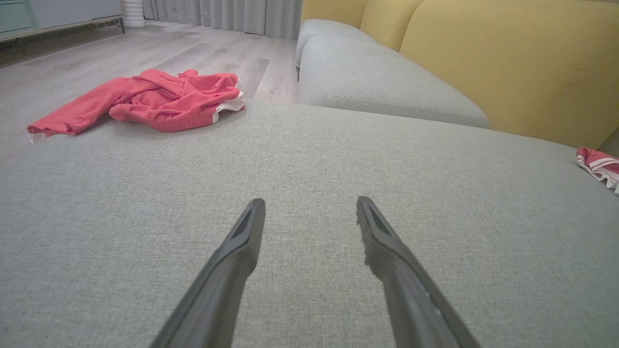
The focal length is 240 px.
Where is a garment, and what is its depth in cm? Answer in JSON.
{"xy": [172, 103], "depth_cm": 31.2}
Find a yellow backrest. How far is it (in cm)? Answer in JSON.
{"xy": [523, 53], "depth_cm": 66.1}
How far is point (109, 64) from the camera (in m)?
1.55
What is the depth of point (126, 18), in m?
2.48
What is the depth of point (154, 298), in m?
0.15
